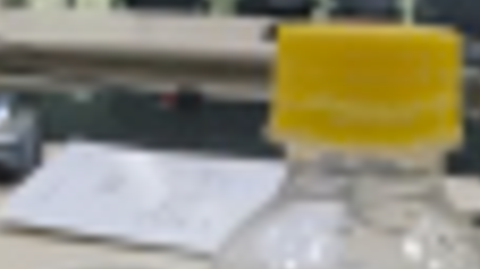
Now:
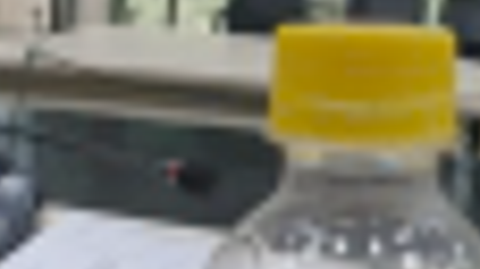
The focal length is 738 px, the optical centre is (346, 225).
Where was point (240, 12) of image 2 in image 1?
out of view
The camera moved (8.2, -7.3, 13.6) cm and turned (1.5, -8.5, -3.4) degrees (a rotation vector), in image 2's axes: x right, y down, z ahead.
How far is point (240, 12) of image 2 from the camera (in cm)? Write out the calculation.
Same point in image 1: out of view, so can't triangulate
Estimated depth ≈ 418.0 cm
